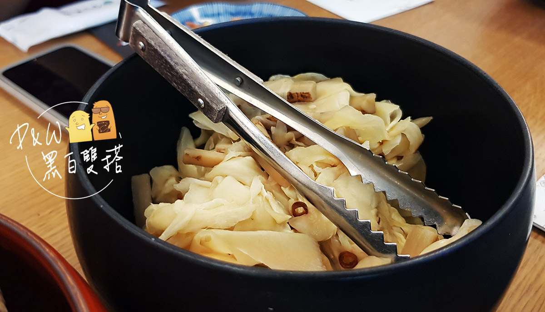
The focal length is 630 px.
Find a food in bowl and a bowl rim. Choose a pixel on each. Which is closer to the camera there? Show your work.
Food in bowl: at (269, 204), depth ≈ 29.9 cm
Bowl rim: at (329, 274), depth ≈ 22.1 cm
Compare the depths: 22.1 < 29.9
Answer: bowl rim
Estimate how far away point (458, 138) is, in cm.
34.5
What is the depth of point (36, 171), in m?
0.41
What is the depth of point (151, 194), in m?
0.34
